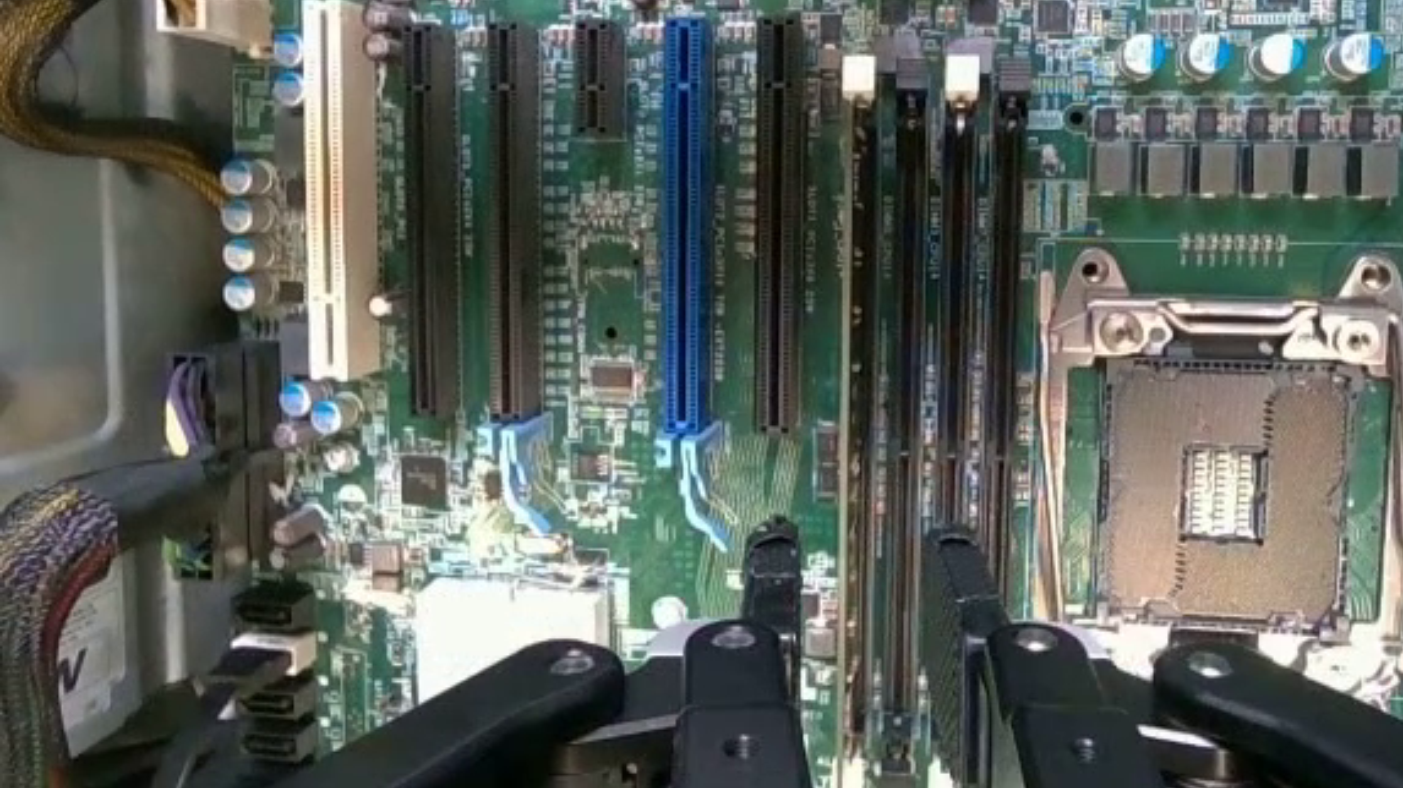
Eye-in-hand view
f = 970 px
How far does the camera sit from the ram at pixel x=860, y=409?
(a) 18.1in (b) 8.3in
b

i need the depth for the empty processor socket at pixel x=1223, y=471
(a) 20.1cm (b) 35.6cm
a

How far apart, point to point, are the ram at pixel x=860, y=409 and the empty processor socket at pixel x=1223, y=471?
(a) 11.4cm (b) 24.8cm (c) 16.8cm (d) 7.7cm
d

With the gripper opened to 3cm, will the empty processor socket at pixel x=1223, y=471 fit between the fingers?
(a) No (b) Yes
a

